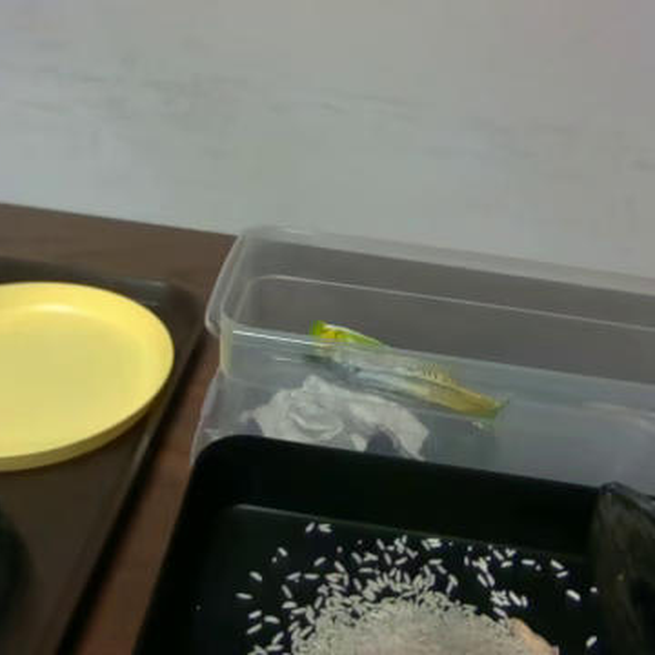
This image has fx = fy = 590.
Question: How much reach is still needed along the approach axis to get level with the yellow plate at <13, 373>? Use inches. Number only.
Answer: 10.0

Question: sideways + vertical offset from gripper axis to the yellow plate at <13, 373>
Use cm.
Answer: left: 17.5 / down: 11.2

